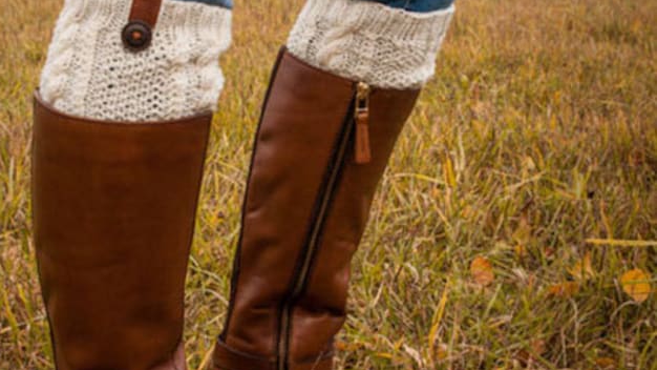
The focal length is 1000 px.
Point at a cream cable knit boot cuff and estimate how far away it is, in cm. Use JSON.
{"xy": [130, 73], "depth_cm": 83.2}
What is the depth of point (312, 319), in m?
1.139
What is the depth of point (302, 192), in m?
1.100
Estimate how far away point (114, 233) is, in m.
0.862
